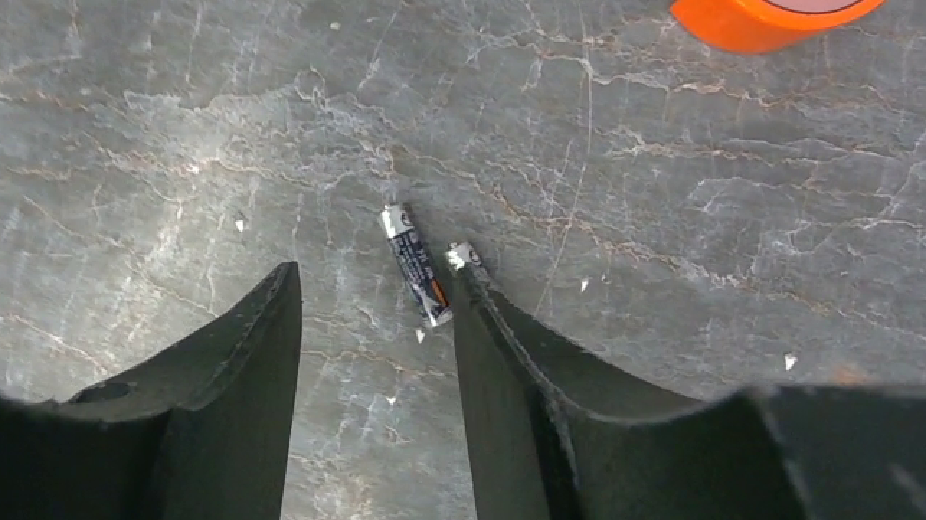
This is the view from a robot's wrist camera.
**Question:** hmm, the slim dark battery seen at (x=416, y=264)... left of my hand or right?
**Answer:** From what I can see, right.

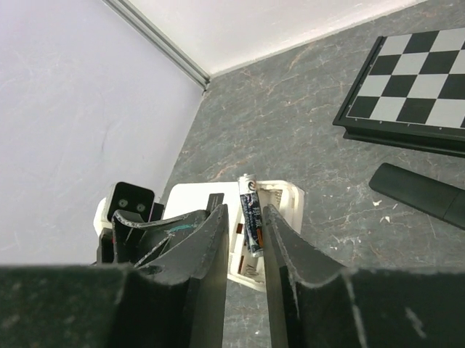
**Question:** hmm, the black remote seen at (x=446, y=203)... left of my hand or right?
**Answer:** From what I can see, right.

